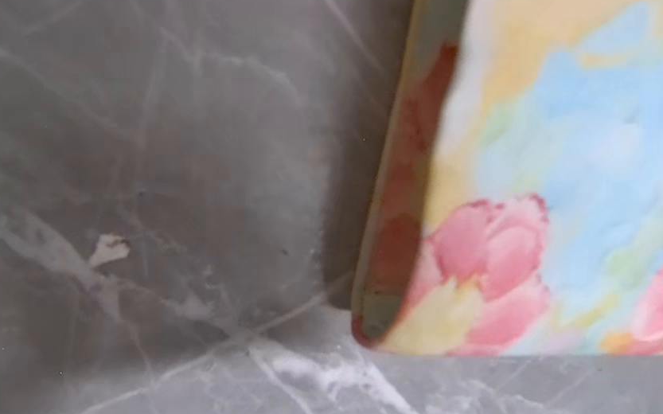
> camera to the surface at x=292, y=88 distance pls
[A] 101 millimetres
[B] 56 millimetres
A
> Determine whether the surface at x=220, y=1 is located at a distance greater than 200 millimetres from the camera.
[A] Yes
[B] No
B
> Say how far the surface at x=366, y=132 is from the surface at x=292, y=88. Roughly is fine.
17 millimetres.
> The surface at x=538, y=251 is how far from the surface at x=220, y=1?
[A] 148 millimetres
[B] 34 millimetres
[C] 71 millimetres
C
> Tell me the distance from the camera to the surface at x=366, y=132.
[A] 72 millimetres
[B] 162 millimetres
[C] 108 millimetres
C
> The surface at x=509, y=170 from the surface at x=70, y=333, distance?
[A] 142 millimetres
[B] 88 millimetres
B
